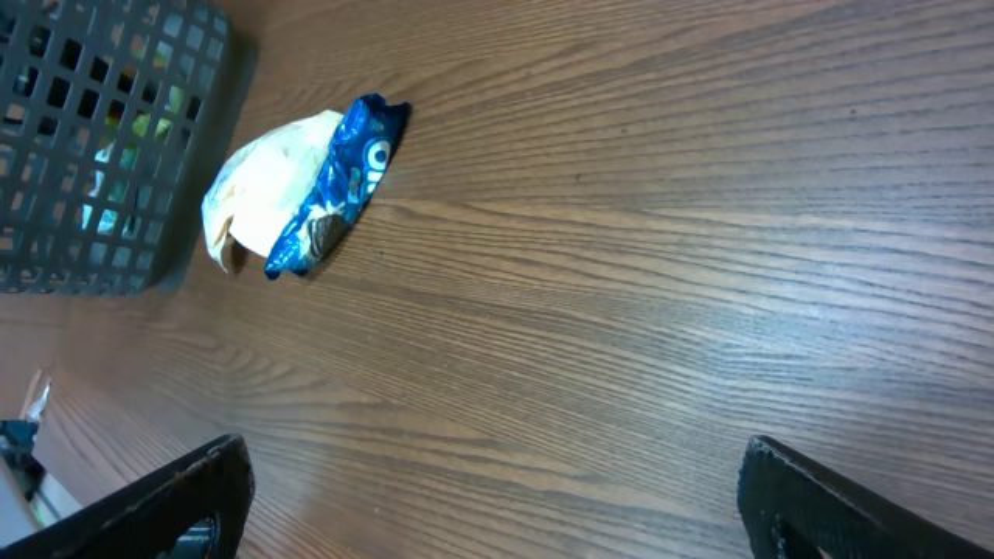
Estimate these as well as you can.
Prompt: Is the pointing axis of your fingers within 50 mm of the blue packet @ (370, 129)?
Response: Nope.

Prompt: Tell me the distance from the camera to the blue packet. In mm, please. No need to be exact.
Response: 416 mm.

